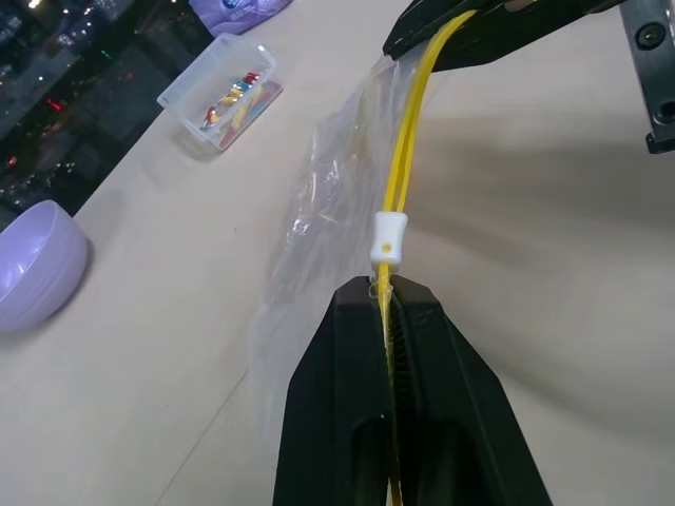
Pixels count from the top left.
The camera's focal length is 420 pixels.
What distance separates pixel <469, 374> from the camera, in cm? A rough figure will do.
6

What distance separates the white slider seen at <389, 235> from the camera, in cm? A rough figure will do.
9

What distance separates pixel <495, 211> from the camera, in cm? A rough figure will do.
21

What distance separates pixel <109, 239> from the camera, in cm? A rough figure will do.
40

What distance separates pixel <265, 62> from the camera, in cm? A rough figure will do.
40

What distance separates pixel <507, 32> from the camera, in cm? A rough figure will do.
13

